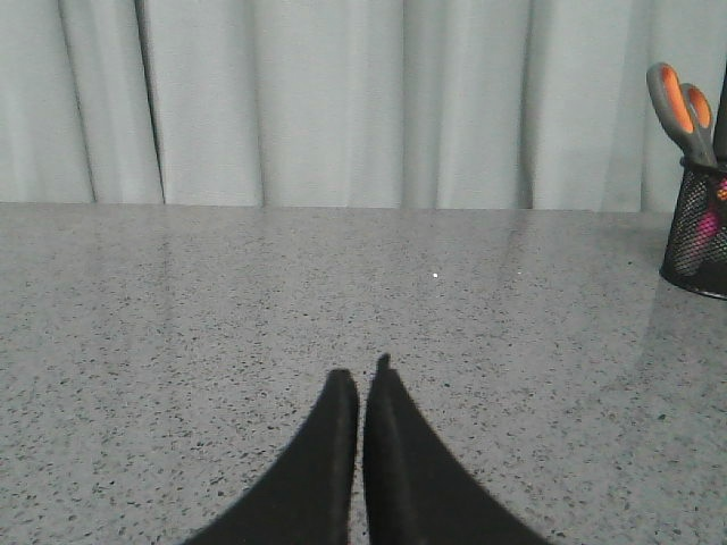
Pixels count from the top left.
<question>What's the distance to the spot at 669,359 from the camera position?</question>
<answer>337mm</answer>
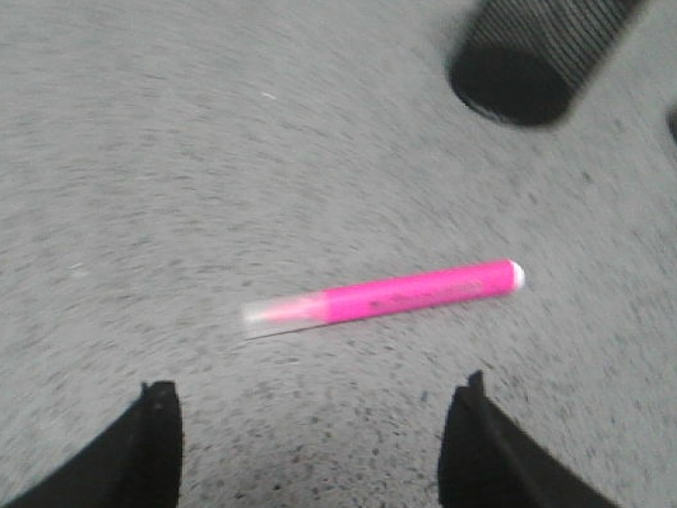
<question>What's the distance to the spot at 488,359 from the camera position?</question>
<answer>280mm</answer>
